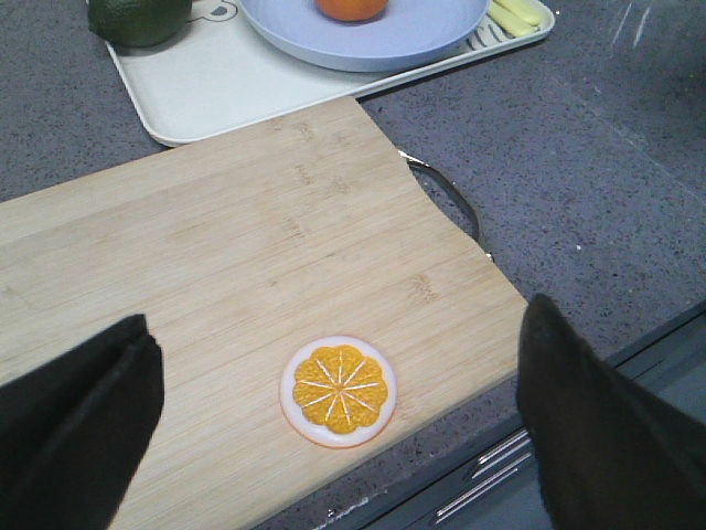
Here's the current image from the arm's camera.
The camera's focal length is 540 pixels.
Q1. For my lab report, what is the width of the orange slice near 339,385? Use cm.
A1. 5.8

Q2. Estimate depth: the orange slice near 339,385. Use cm.
A2. 27.4

Q3. What distance is there between the cutting board near 266,237 and the orange slice near 339,385? Use cm.
A3. 10.6

